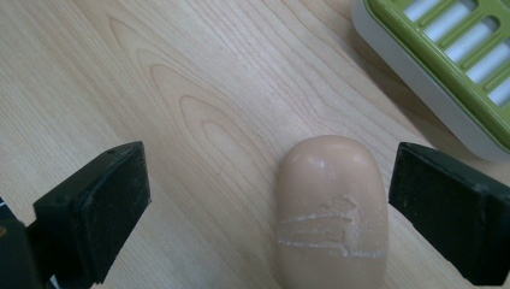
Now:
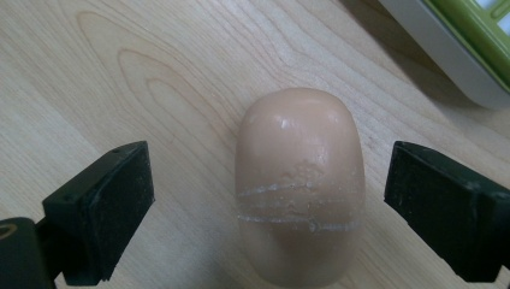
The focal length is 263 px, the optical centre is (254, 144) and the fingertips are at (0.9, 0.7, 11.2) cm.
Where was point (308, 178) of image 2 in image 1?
[342, 210]
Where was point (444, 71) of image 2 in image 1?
[449, 128]
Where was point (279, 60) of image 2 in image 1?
[314, 112]
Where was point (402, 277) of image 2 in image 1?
out of view
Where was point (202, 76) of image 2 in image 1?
[249, 121]
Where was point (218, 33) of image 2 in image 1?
[264, 87]
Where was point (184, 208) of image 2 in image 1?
[225, 234]
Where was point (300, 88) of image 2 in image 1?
[331, 135]
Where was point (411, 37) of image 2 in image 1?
[420, 100]
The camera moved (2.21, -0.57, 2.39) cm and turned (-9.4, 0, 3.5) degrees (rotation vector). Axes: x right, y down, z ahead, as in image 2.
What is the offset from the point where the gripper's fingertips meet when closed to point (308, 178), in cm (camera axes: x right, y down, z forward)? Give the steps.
Same point in image 1: (342, 210)
Lens distortion: small
With the camera's turn undone = (342, 210) rotated by (9.4, 0, -3.5) degrees = (342, 160)
Shift in x = 342 - 308 = 34 px
Pixels from centre = 342 - 254 = 88 px
Depth = (focal length * move right - pixels from centre * move ahead) / shift = (263 * 2.21 - 88 * 2.39) / 34 = (581.23 - 210.32) / 34 = 370.91 / 34 = 10.9 cm
Right of the camera = (x - centre x) * depth / focal length = (308 - 254) * 10.9 / 263 = 2.2 cm
Down from the camera = (y - centre y) * depth / focal length = (178 - 144) * 10.9 / 263 = 1.4 cm
Offset = (right, down, depth) - fingertips = (2.2, 1.4, 10.9) - (0.9, 0.7, 11.2) = (1.3, 0.7, -0.3) cm
Would closing now pinch that exact spot? yes
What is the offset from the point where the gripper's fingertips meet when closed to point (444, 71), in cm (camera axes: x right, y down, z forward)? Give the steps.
Same point in image 1: (449, 128)
Lens distortion: small
With the camera's turn undone = (449, 128) rotated by (9.4, 0, -3.5) degrees = (452, 72)
Shift in x = 452 - 444 = 8 px, too small to triangulate
Estimated depth ~ 11.8 cm
Right of the camera = (x - centre x) * depth / focal length = (444 - 254) * 11.8 / 263 = 8.5 cm
Down from the camera = (y - centre y) * depth / focal length = (71 - 144) * 11.8 / 263 = -3.3 cm
Offset = (right, down, depth) - fingertips = (8.5, -3.3, 11.8) - (0.9, 0.7, 11.2) = (7.6, -4.0, 0.6) cm
Would closing now pinch that exact spot? no
